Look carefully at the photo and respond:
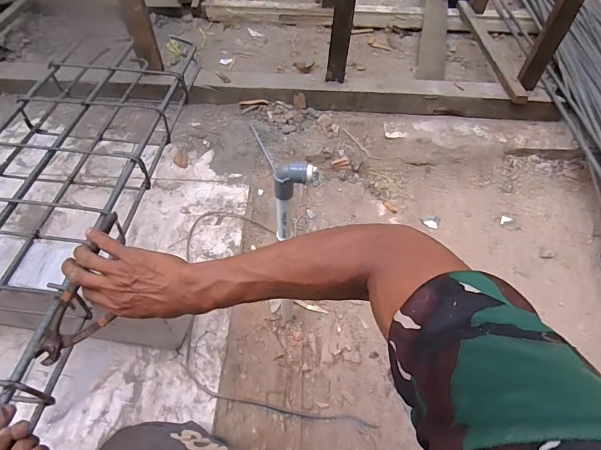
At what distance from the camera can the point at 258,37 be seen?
162.2cm

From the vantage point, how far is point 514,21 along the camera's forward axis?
158.0cm

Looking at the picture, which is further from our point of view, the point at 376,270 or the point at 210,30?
the point at 210,30

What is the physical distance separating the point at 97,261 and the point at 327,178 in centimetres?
87.3

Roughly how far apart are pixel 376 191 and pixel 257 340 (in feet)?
2.008

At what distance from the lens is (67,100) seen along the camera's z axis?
3.294 feet

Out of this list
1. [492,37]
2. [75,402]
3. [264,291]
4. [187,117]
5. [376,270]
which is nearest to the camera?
[376,270]

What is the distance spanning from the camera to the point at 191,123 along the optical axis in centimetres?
123.7

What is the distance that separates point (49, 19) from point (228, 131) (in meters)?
1.107

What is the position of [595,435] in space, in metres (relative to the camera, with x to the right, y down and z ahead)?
(0.107, 0.076, 0.138)

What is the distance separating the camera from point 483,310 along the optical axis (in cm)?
22.5

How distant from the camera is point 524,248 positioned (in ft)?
3.412

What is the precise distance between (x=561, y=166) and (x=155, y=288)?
129.6 cm

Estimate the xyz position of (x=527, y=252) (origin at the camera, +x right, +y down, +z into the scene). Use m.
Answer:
(0.616, 0.075, 1.032)

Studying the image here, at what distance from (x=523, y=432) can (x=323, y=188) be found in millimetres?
1063

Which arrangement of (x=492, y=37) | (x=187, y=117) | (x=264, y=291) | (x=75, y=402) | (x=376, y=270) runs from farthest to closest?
(x=492, y=37) > (x=187, y=117) > (x=75, y=402) > (x=264, y=291) > (x=376, y=270)

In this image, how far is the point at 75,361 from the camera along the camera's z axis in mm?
752

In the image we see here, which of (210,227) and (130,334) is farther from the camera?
(210,227)

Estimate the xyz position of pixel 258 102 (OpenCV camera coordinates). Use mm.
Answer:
(-142, -417, 1298)

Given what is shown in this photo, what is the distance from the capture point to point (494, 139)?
1235 mm

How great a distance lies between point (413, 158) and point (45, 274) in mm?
1014

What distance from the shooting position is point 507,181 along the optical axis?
1189 mm

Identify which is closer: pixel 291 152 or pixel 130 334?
pixel 130 334
